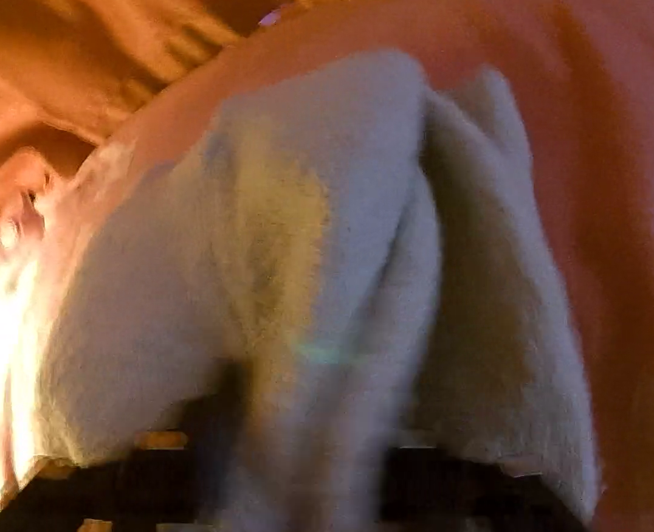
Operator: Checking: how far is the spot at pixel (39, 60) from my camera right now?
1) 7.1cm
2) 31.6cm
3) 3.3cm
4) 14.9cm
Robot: 2
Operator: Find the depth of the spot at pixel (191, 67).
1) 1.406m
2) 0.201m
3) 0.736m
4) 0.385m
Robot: 4
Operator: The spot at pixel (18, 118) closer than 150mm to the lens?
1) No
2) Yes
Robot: 1
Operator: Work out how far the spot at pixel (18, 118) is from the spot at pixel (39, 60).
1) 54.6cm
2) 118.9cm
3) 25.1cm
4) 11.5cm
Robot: 4
